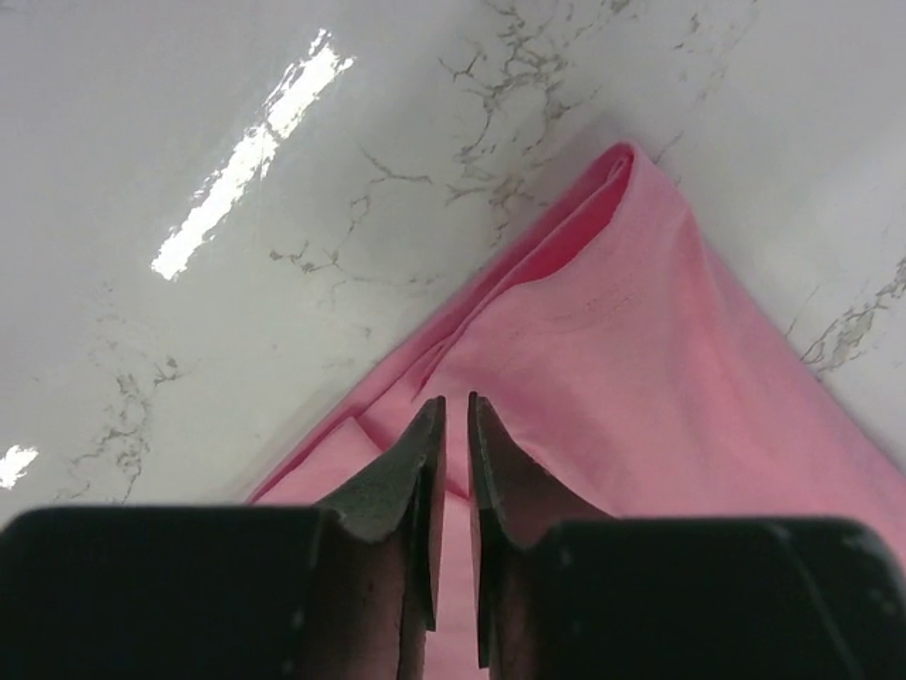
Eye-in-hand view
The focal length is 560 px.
To reach the pink cloth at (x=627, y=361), the hand has to go right.
In camera coordinates, the pink cloth has a depth of 18.9 cm.
